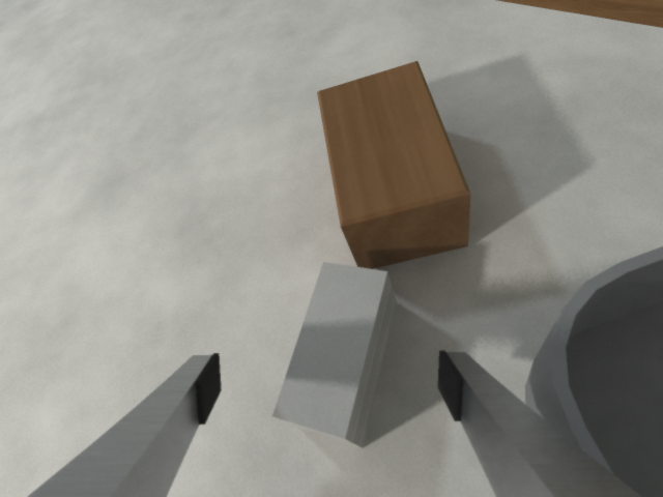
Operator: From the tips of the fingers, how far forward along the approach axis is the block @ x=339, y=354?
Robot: 0.6 cm
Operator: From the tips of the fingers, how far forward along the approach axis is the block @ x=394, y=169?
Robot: 3.7 cm
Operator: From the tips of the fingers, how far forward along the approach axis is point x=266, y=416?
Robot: 2.5 cm
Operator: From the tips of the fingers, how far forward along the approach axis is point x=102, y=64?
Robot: 23.7 cm
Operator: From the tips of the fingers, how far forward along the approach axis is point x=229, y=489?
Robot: 1.1 cm
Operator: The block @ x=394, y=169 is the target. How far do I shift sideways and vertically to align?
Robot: 2.5 cm to the right, 6.4 cm up
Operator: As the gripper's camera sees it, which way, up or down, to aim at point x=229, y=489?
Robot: Down
